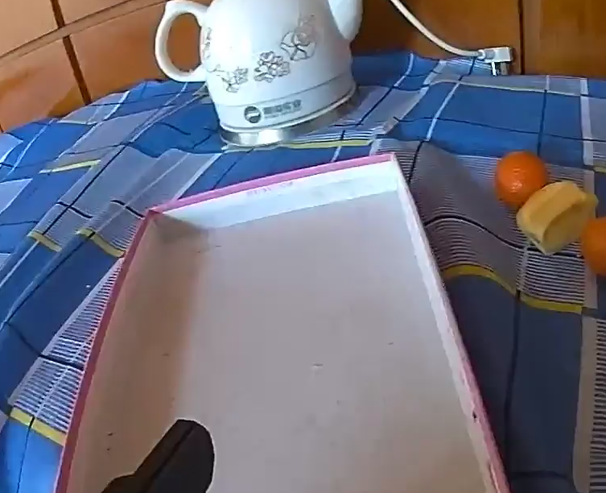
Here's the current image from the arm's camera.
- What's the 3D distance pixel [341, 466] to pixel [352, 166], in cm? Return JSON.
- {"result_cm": 20.9}
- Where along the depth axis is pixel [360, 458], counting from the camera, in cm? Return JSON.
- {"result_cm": 19.5}
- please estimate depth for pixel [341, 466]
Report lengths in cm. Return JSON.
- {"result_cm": 19.4}
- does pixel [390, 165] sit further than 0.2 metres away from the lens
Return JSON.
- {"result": true}
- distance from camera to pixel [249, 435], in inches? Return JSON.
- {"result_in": 8.7}
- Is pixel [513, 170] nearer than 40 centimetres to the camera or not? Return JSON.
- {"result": true}
